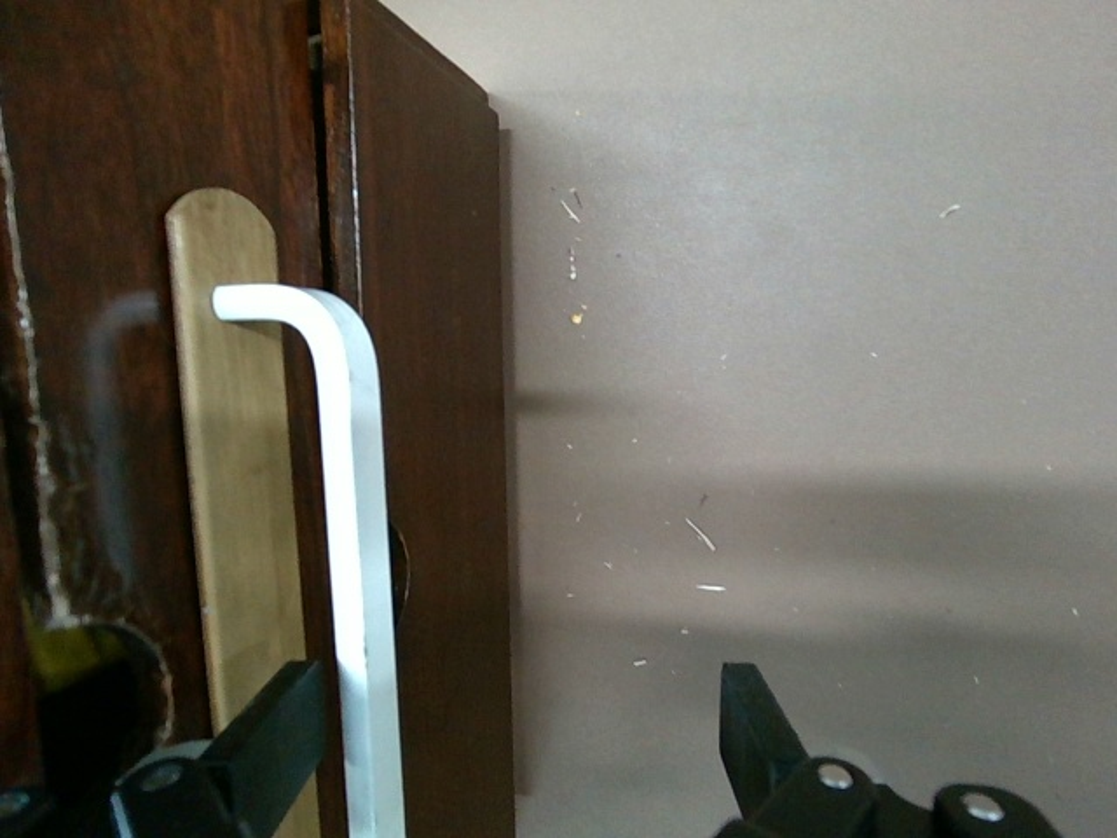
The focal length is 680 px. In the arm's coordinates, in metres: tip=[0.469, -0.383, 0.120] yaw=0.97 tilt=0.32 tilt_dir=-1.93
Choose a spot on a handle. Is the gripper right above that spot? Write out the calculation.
Handle: pixel (339, 341)
Spot straight below the gripper: (632, 524)
Error right in the image ≈ -0.028 m
Error up in the image ≈ 0.084 m
Image right, in the arm's axes = (cos(yaw), sin(yaw)) = (cos(0.97), sin(0.97)) = (0.565, 0.825)
Image up, in the arm's axes = (-sin(yaw), cos(yaw)) = (-0.825, 0.565)
Move = error right × image right + error up × image up = -0.028 × (0.565, 0.825) + 0.084 × (-0.825, 0.565) = (-0.085, 0.024) m
Goal = tip + move = (0.469, -0.383) + (-0.085, 0.024) = (0.384, -0.359) m
Length of the move = √((-0.085)² + 0.024²) = 0.088 m
Lined up (within 0.02 m)? 0.088 ≥ 0.02, so no
